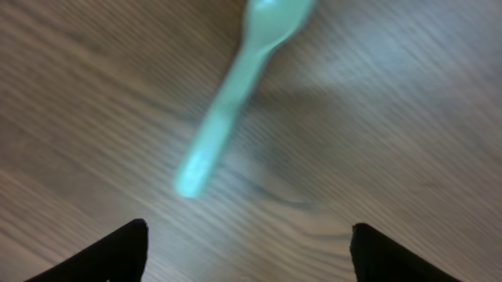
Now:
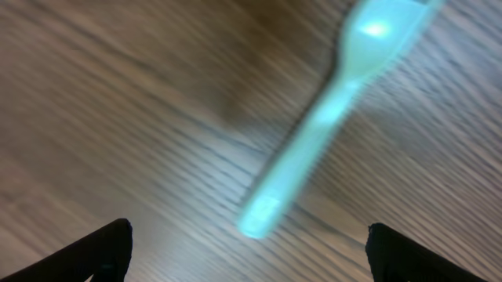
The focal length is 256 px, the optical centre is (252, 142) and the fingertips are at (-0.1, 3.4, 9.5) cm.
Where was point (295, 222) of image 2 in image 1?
[228, 182]
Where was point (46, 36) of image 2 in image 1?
out of view
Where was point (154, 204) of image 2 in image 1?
[100, 172]
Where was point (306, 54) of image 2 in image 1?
[224, 24]
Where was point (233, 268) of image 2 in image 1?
[177, 229]
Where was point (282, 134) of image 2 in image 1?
[209, 99]
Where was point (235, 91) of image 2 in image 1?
[165, 60]
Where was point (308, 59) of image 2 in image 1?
[226, 29]
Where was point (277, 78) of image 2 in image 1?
[201, 47]
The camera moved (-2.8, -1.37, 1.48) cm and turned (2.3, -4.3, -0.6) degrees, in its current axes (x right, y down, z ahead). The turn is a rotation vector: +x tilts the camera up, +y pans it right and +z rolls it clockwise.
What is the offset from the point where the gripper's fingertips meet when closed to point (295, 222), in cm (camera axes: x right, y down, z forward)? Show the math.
Match in image 1: (228, 182)
Lens distortion: small
Corrected for the turn = (228, 182) rotated by (-2.3, 4.3, 0.6) degrees = (247, 192)
Disparity in x = 247 - 295 = -48 px
Pixels from centre = 247 - 252 = -5 px
Depth = (focal length · move right - pixels from centre · move ahead) / disparity = (256 · (-2.8) - (-5) · 1.48) / (-48) = (-716.8 - (-7.4)) / (-48) = -709.4 / (-48) = 14.8 cm
Right of the camera = (x - centre x) · depth / focal length = (295 - 252) · 14.8 / 256 = 2.5 cm
Down from the camera = (y - centre y) · depth / focal length = (222 - 142) · 14.8 / 256 = 4.6 cm
Offset = (right, down, depth) - fingertips = (2.5, 4.6, 14.8) - (-0.1, 3.4, 9.5) = (2.6, 1.2, 5.3) cm
Would the fingertips close on that exact spot? no
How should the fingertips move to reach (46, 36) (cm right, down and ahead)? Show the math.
Match in image 1: out of view, so can't triangulate
Depth ≈ 13.8 cm
Right of the camera ≈ -11.3 cm
Down from the camera ≈ -5.8 cm
Offset = (right, down, depth) - fingertips = (-11.3, -5.8, 13.8) - (-0.1, 3.4, 9.5) = (-11.2, -9.2, 4.3) cm
Would the fingertips close on that exact spot? no
